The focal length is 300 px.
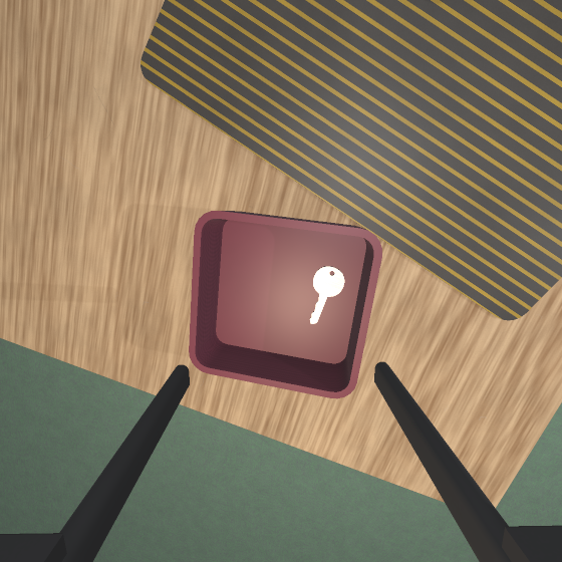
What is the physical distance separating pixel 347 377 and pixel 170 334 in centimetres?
17.0

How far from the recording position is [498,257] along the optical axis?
0.731 ft

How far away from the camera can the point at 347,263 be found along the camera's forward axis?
242 mm

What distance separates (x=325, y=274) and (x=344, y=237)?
0.110 feet

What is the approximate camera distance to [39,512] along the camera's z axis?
1.64 meters

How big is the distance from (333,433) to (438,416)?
94 mm

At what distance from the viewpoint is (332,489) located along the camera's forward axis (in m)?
1.30

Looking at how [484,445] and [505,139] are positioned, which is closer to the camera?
[505,139]

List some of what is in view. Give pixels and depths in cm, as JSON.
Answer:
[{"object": "tray", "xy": [279, 299], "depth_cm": 25.8}, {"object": "key", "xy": [326, 288], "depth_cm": 24.6}]

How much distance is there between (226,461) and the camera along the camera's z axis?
135.5 cm

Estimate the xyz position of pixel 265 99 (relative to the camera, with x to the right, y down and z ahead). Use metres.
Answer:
(-0.012, -0.137, 0.225)

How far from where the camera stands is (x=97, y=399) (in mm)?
1397

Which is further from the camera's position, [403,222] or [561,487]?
[561,487]

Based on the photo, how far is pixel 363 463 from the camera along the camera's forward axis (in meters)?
0.28

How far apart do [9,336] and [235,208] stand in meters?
0.29

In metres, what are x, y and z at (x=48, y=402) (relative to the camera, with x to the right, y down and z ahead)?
(-1.135, 0.596, 1.451)

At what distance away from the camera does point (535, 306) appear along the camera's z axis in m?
0.23

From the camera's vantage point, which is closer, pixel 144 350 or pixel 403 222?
pixel 403 222
